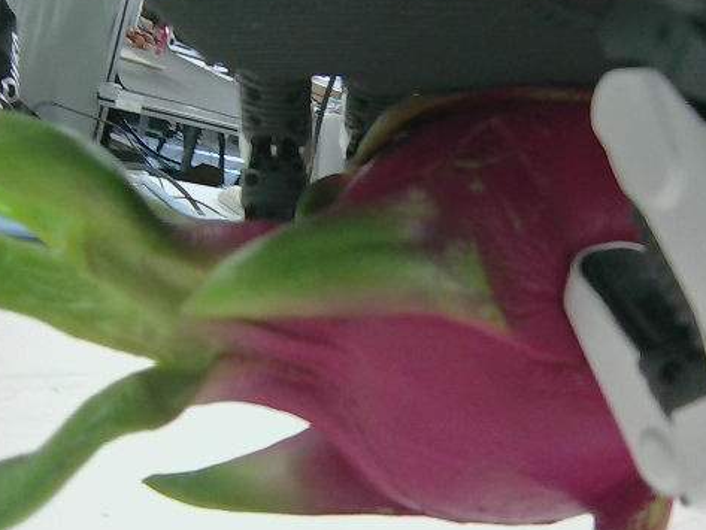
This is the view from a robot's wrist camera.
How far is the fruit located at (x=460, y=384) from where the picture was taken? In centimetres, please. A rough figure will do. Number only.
12
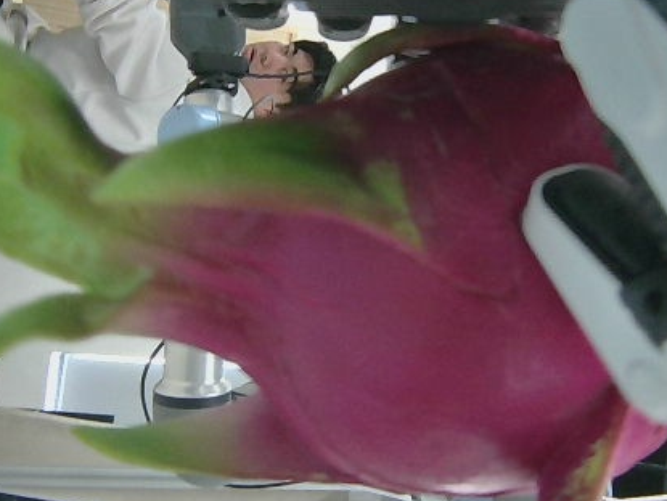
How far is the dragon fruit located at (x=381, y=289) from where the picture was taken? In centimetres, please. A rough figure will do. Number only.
12
